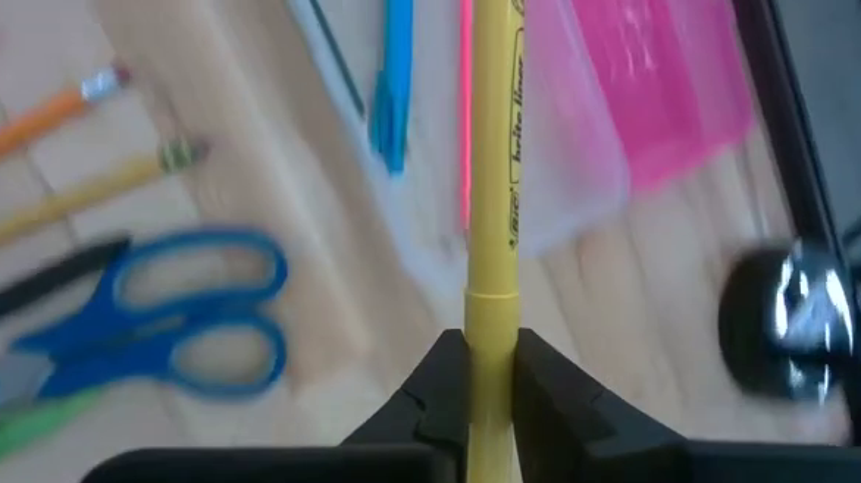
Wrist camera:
<question>If both were the same real size, which would look smaller in the photo: the blue pen at pixel (393, 88) or the yellow highlighter at pixel (491, 175)?</question>
<answer>the blue pen</answer>
<question>A curtain is raised over the photo from its bottom edge. Which of the blue pen at pixel (393, 88) or the yellow highlighter at pixel (491, 175) gets covered first?</question>
<answer>the yellow highlighter</answer>
<question>In a depth map coloured red for near and blue for far, would the yellow highlighter at pixel (491, 175) be bluer than the blue pen at pixel (393, 88)?</question>
<answer>no</answer>
